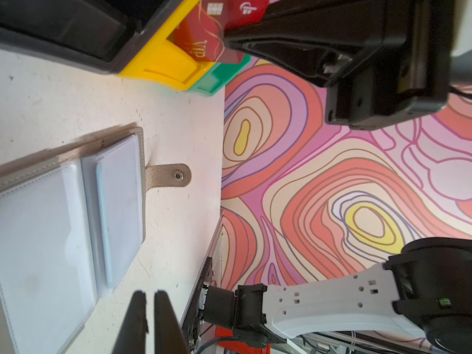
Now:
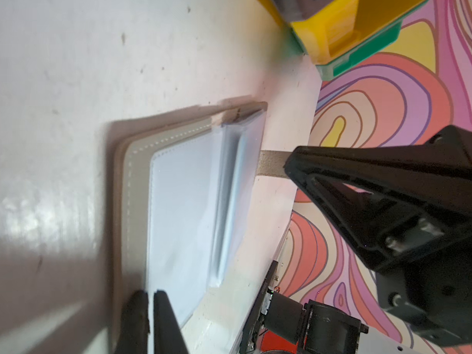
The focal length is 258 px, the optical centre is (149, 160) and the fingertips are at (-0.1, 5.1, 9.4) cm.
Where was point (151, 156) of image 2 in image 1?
out of view
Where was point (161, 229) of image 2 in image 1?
[13, 259]
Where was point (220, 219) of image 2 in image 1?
[96, 236]
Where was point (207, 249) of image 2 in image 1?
[85, 265]
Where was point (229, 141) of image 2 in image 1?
[88, 171]
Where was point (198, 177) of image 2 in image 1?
[52, 208]
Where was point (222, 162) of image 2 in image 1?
[84, 189]
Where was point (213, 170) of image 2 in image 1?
[72, 198]
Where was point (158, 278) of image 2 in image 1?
[18, 301]
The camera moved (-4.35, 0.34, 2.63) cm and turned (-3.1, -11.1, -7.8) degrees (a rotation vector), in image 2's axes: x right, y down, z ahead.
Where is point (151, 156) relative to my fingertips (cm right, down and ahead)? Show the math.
In image 1: out of view, so can't triangulate
Estimated depth ≈ 8.1 cm
Right of the camera = (x - centre x) · depth / focal length = (151 - 149) · 8.1 / 258 = 0.1 cm
Down from the camera = (y - centre y) · depth / focal length = (156 - 160) · 8.1 / 258 = -0.1 cm
Offset = (right, down, depth) - fingertips = (0.1, -0.1, 8.1) - (-0.1, 5.1, 9.4) = (0.2, -5.2, -1.3) cm
Between the fingers? no
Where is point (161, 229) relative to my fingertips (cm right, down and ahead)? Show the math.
In image 1: (13, 259)
Lens distortion: small
Corrected for the turn = (13, 259) rotated by (3.1, 11.1, 7.8) degrees = (63, 222)
Shift in x = 63 - 161 = -98 px
Pixels from centre = 63 - 149 = -86 px
Depth = (focal length · move right - pixels from centre · move ahead) / shift = (258 · (-4.35) - (-86) · 2.63) / (-98) = (-1122.3 - (-226.18)) / (-98) = -896.12 / (-98) = 9.1 cm
Right of the camera = (x - centre x) · depth / focal length = (161 - 149) · 9.1 / 258 = 0.4 cm
Down from the camera = (y - centre y) · depth / focal length = (229 - 160) · 9.1 / 258 = 2.4 cm
Offset = (right, down, depth) - fingertips = (0.4, 2.4, 9.1) - (-0.1, 5.1, 9.4) = (0.5, -2.7, -0.3) cm
Between the fingers? no
